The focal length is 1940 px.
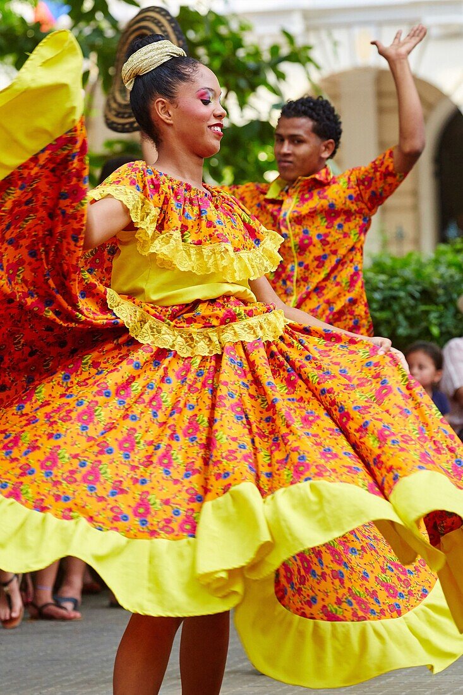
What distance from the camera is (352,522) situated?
14.3 feet

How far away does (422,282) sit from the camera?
14.1 metres

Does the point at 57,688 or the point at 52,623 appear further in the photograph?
the point at 52,623

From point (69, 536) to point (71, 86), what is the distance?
3.39 feet

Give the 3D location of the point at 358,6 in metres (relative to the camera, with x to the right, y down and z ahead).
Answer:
(1.74, -4.67, 26.60)

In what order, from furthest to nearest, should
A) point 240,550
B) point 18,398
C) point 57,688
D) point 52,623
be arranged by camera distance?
point 52,623, point 57,688, point 18,398, point 240,550

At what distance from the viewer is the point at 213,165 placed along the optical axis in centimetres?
1245

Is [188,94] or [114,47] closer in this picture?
[188,94]

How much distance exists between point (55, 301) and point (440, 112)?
80.7 ft

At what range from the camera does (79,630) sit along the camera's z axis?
9.67m

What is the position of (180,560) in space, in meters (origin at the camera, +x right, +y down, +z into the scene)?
(-0.12, 0.49, 4.46)

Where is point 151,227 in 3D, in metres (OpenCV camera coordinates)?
(-0.22, -0.32, 5.24)

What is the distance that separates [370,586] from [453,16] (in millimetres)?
21500

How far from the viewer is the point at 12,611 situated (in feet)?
32.1

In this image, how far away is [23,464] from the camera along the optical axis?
4786 mm

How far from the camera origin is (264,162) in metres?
13.1

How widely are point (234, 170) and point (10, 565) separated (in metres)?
8.63

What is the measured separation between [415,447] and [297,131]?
4.21 m

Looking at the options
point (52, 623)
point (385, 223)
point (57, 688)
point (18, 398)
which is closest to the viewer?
point (18, 398)

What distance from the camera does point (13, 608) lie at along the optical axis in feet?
32.0

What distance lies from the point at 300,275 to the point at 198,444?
12.2 feet

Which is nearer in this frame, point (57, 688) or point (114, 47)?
point (57, 688)

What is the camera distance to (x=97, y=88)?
2125 cm
